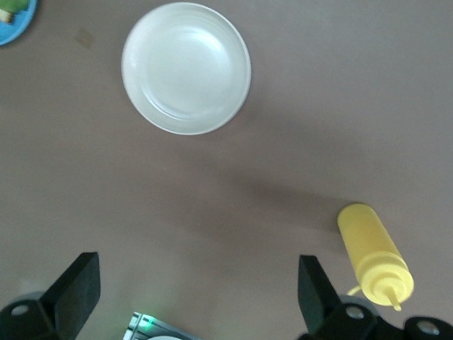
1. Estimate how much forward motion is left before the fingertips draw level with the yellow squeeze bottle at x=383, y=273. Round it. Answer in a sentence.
The remaining forward travel before the fingers are even with the yellow squeeze bottle at x=383, y=273 is 23 cm.
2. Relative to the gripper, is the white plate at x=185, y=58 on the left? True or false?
True
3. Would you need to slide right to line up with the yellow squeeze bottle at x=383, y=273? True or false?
True
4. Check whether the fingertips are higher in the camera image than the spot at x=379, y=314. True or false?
True.
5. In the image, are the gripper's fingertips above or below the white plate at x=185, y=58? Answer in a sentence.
The gripper's fingertips appear below the white plate at x=185, y=58 in the image.
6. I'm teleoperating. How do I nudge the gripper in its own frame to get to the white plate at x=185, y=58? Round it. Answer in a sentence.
The gripper should go 5 cm left, 14 cm up and 38 cm forward.
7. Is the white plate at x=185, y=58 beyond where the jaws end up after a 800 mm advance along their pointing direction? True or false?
False
